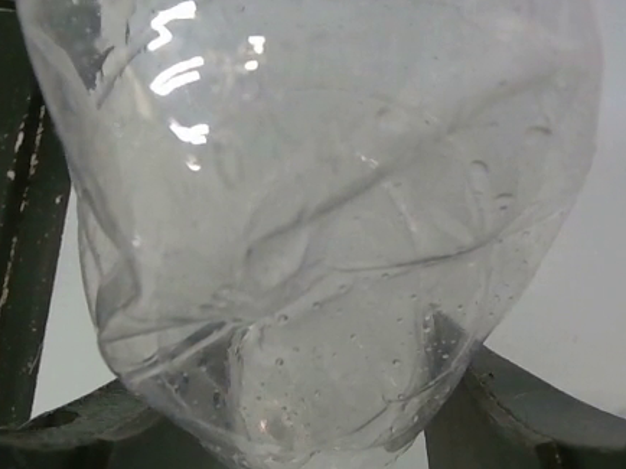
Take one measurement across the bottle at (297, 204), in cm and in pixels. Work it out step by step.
True size ≈ 35.0 cm
Edge pixels: (80, 204), (570, 204)
Size in pixels = 570 - 80 = 490 px
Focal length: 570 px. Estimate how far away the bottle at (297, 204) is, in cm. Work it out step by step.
Distance = focal length · true size / size in pixels = 570 · 35.0 / 490 = 40.7 cm
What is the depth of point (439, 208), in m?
0.400
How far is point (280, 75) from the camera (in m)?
0.383
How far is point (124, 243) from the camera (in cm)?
33.4
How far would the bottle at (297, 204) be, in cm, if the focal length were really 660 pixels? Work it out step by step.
Distance = focal length · true size / size in pixels = 660 · 35.0 / 490 = 47.1 cm
